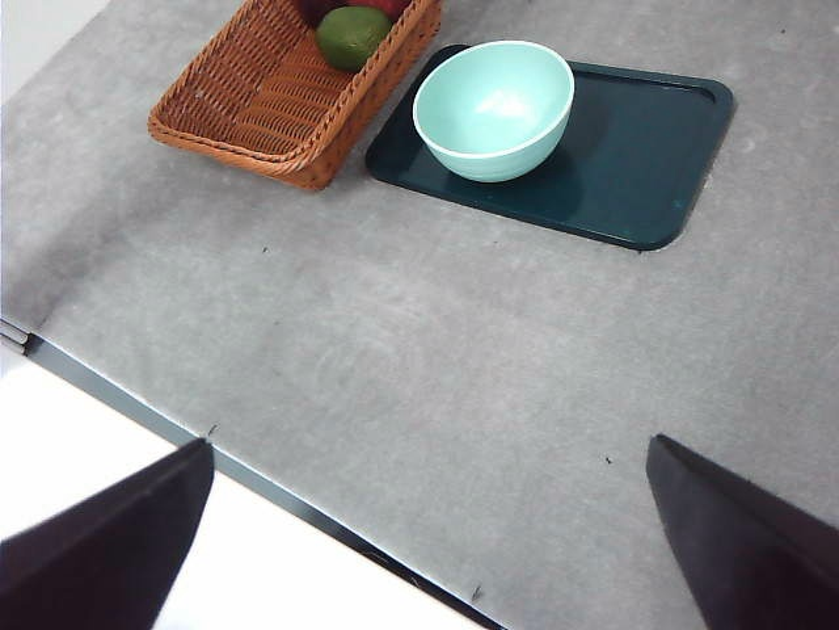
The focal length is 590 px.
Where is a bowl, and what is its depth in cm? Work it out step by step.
Location: (493, 105)
Endpoints: (441, 162), (553, 51)
Size in pixels = sqrt((553 - 441)^2 + (162 - 51)^2) = 158 px
Real size ≈ 11.9 cm
Distance = focal length * real size / size in pixels = 590 * 11.9 / 158 = 44.4 cm
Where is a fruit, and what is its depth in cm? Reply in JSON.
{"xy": [350, 33], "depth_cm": 52.0}
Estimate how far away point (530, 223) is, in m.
0.45
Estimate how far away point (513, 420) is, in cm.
37.5
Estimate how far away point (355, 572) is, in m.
0.35
